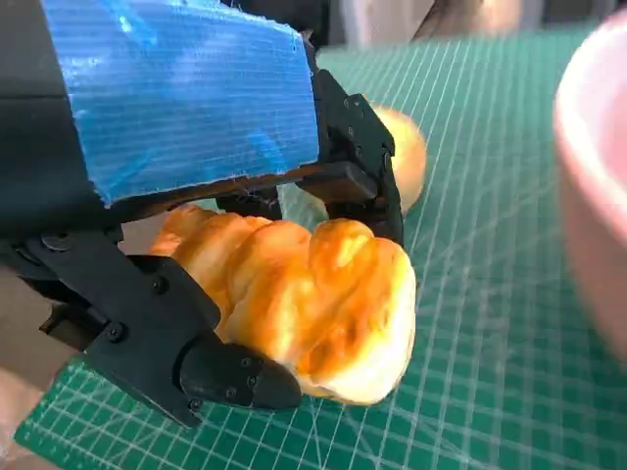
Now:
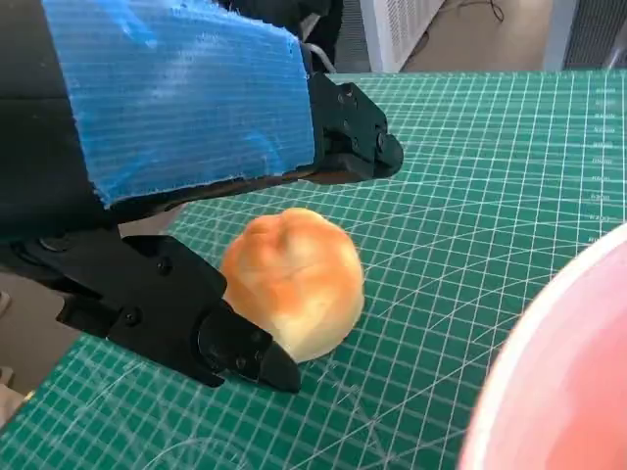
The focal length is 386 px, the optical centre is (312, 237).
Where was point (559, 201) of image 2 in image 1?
hidden
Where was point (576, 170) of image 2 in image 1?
hidden
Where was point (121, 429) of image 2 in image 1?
hidden
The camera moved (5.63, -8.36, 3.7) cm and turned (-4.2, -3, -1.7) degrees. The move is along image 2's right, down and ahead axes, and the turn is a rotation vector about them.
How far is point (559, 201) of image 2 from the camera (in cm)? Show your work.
In image 1: hidden, so can't triangulate
Estimated depth ≈ 21.0 cm
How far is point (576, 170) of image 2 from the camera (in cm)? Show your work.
In image 1: hidden, so can't triangulate
Estimated depth ≈ 22.0 cm
